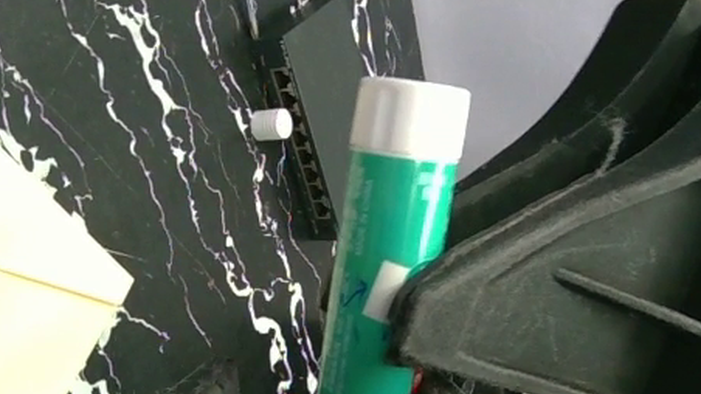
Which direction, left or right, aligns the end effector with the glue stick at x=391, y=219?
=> right
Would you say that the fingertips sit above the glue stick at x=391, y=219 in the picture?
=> no
